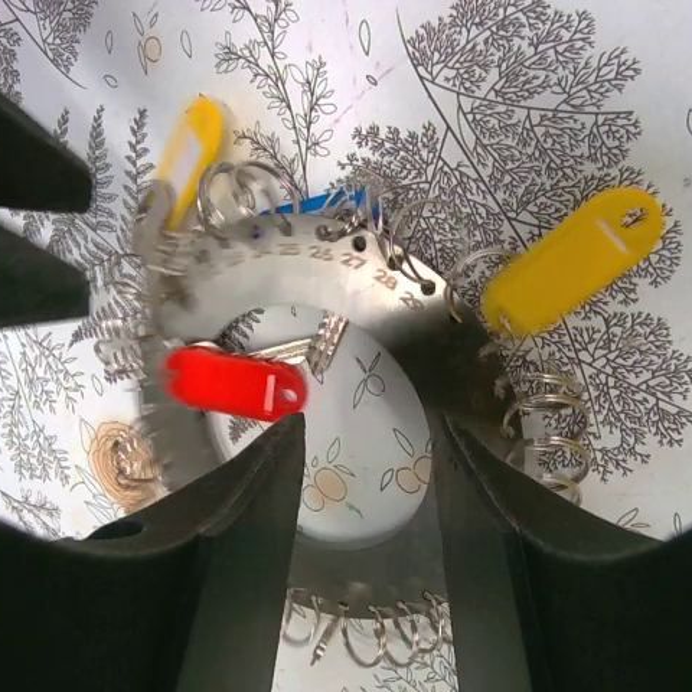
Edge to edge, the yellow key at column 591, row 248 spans 1.8 cm.
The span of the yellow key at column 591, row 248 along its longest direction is 4.9 cm.
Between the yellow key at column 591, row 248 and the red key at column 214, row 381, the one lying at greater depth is the red key.
